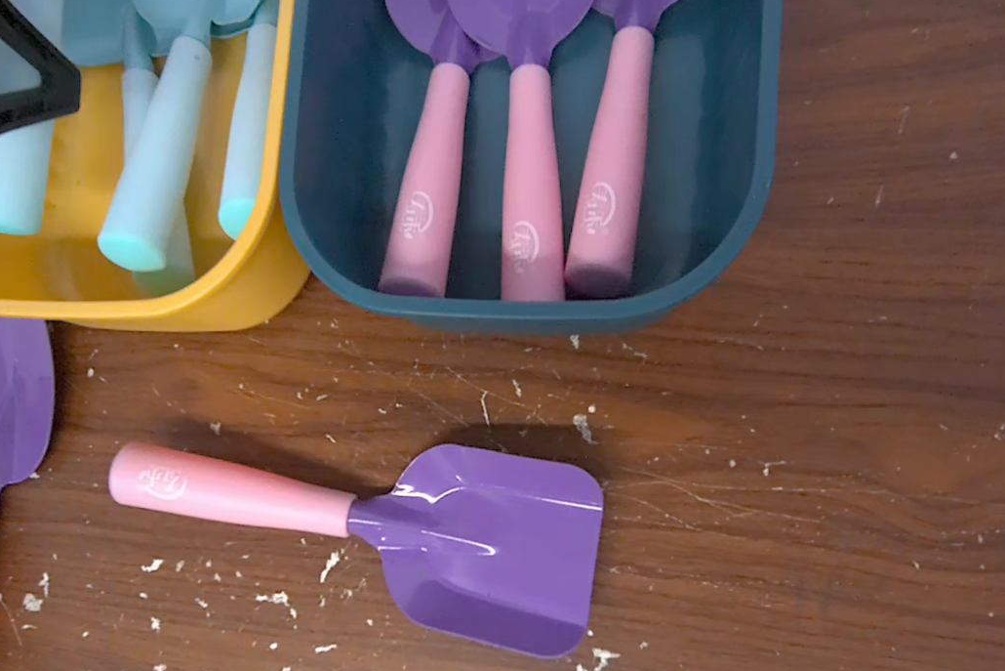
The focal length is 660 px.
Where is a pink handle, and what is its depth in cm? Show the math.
Location: (155, 477)
Edge pixels: (110, 471), (348, 512)
Span in the image = √((348 − 110)² + (512 − 471)²) = 242 px
Physical span ≈ 10.2 cm
Depth = focal length × physical span ÷ span in the image = 660 × 10.2 ÷ 242 = 27.8 cm
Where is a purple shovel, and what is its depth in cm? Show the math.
Location: (480, 530)
Edge pixels: (109, 484), (594, 568)
Span in the image = √((594 − 109)² + (568 − 484)²) = 492 px
Physical span ≈ 20.3 cm
Depth = focal length × physical span ÷ span in the image = 660 × 20.3 ÷ 492 = 27.2 cm
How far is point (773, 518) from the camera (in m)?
0.26
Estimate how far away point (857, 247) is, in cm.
26.1
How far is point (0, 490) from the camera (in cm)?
32.3
